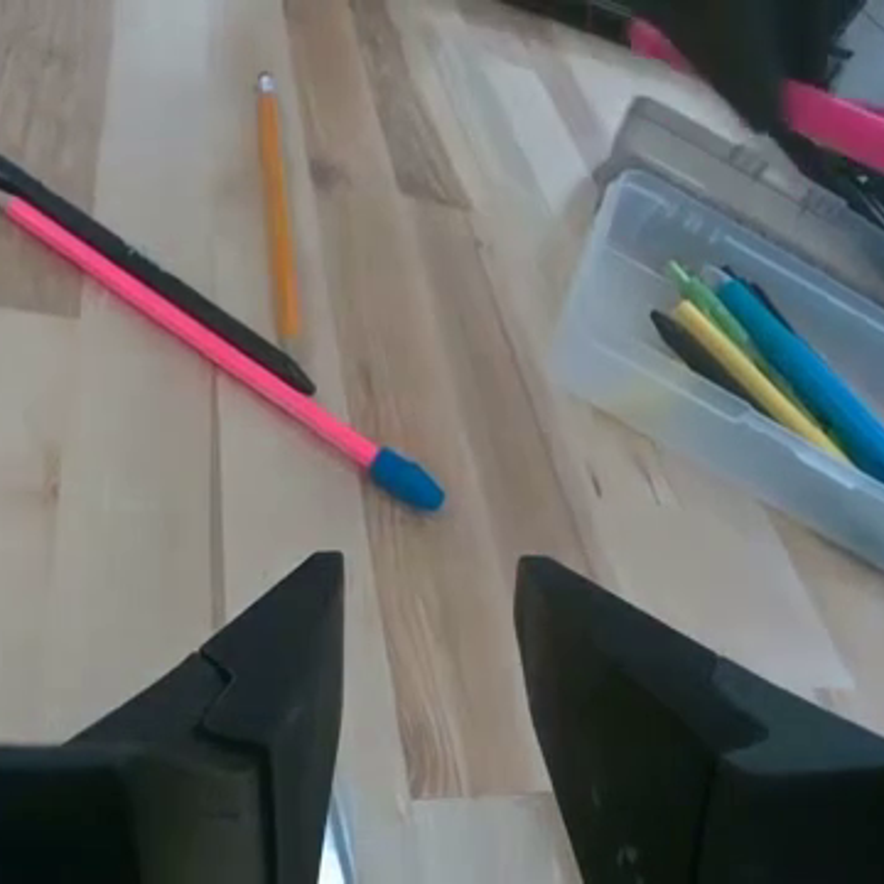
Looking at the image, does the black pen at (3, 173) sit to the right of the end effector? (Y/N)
N.
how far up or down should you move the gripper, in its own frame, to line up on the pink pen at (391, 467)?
1.5 inches down.
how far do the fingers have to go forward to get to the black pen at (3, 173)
Approx. 7.4 inches.
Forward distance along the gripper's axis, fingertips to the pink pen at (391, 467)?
Approx. 5.3 inches.
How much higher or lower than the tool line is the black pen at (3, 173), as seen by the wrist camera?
1.9 inches up.
